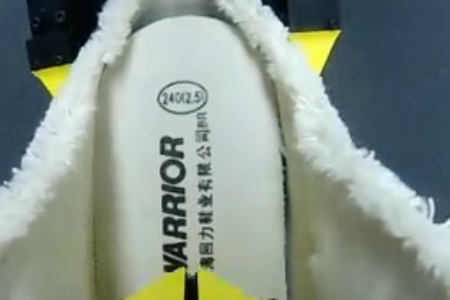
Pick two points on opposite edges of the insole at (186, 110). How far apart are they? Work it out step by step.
Real span ≈ 8.6 cm
Endpoints: (185, 16), (190, 271)
Span in pixels = √((190 - 185)² + (271 - 16)²) = 255 px
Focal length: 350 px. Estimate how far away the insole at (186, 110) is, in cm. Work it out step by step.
Distance = focal length × real span / span in pixels = 350 × 8.6 / 255 = 11.8 cm
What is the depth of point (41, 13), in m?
0.119
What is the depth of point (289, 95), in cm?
9.5
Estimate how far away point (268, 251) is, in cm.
10.2
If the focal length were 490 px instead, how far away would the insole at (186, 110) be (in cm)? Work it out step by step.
Distance = focal length × real span / span in pixels = 490 × 8.6 / 255 = 16.5 cm
